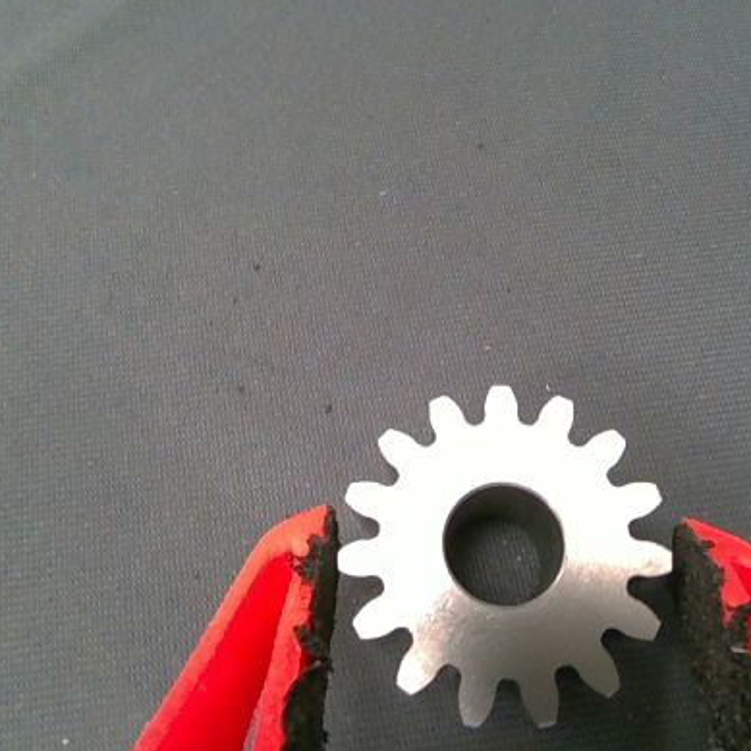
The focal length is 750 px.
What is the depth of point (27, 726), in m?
0.108
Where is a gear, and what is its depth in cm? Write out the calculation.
Pixel: (491, 641)
Opposite edges: (412, 693), (577, 446)
Size in pixels = sqrt((577 - 412)**2 + (693 - 446)**2) = 297 px
True size ~ 3.5 cm
Distance from the camera = focal length * true size / size in pixels = 750 * 3.5 / 297 = 8.8 cm
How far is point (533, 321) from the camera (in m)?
0.129
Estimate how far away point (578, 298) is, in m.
0.130
